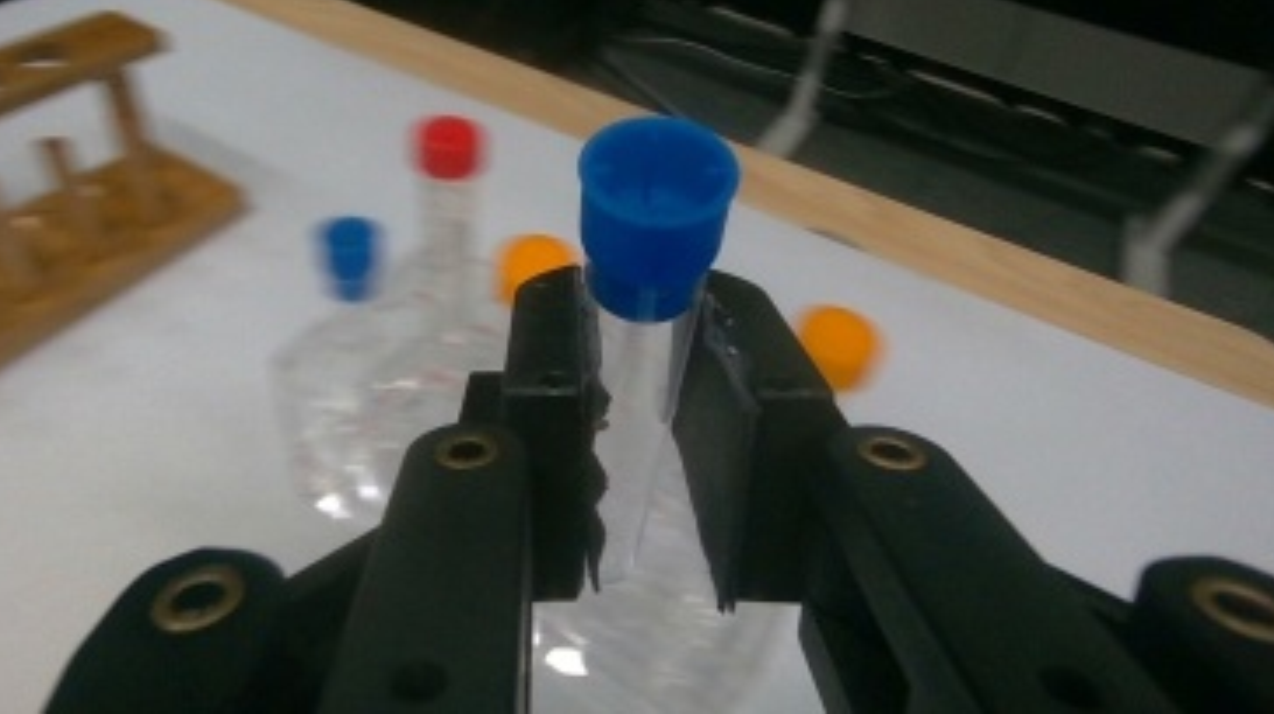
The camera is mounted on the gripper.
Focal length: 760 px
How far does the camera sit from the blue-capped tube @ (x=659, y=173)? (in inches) ~2.6 in
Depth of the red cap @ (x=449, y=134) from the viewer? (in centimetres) ~22.0 cm
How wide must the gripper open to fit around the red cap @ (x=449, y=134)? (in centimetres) ~1.8 cm
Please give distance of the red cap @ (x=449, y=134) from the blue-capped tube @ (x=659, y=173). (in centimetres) ~16.3 cm
